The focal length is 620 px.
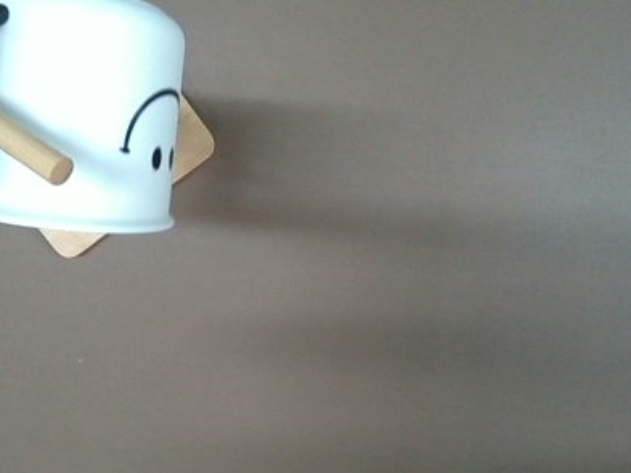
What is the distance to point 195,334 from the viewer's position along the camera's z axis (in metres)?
0.53

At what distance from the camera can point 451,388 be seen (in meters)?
0.55

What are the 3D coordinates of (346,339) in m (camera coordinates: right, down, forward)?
(0.026, 0.089, 0.540)

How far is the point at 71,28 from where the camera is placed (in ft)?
0.71

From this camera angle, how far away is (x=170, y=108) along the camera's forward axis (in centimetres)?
25.5

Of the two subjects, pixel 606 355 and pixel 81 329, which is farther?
pixel 606 355

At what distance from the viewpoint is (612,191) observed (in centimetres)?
55.6

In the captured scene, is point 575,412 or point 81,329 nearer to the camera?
point 81,329

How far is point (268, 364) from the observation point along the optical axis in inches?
21.04

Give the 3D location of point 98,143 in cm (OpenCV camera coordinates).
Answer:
(-8.1, -3.5, 22.7)

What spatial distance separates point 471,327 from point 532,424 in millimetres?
107

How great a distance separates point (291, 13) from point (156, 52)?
0.30 meters

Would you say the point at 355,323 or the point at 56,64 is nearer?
the point at 56,64

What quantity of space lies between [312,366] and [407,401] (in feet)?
0.30

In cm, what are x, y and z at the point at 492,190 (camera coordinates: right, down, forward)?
(14.7, -3.8, 54.5)

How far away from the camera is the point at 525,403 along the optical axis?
1.846ft

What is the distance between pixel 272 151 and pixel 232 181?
0.04m

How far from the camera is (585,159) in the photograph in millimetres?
551

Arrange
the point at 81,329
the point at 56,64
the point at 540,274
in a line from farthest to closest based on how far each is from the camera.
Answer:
the point at 540,274, the point at 81,329, the point at 56,64

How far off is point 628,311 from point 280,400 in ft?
1.03

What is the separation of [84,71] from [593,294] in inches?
18.95

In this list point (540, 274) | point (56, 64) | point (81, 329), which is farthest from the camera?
point (540, 274)

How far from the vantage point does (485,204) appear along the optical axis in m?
0.55
